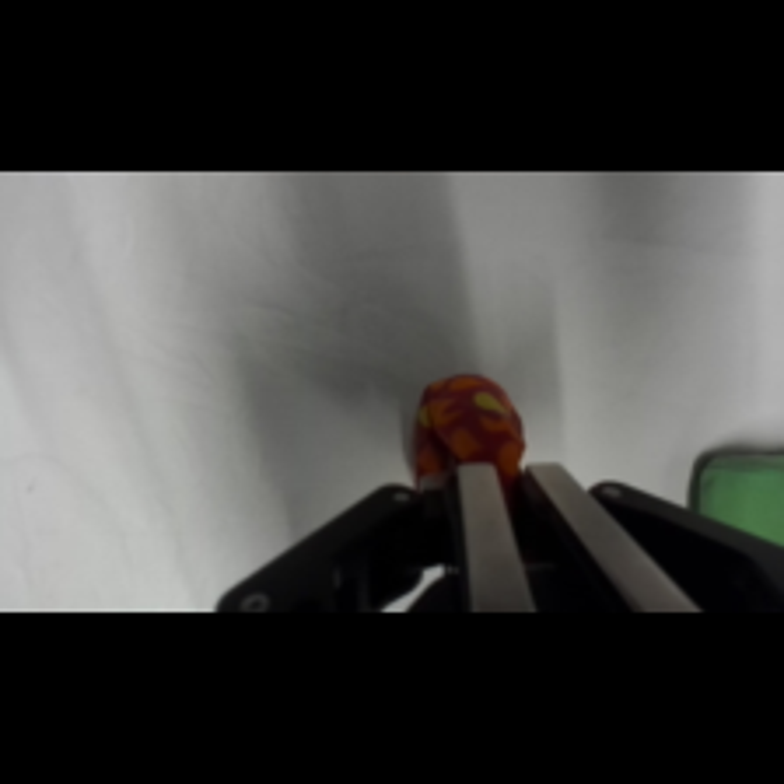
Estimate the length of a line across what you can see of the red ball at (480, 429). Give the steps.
Real size ≈ 4.0 cm
Endpoints: (414, 427), (523, 431)
Size in pixels = √((523 - 414)² + (431 - 427)²) = 109 px
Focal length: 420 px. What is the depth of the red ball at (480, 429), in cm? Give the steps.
Distance from the camera = focal length × real size / size in pixels = 420 × 4.0 / 109 = 15.4 cm
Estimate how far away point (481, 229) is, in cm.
17.6
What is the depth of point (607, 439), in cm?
20.0
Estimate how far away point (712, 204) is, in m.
0.181
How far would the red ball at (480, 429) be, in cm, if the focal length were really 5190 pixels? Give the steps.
Distance from the camera = focal length × real size / size in pixels = 5190 × 4.0 / 109 = 190.5 cm
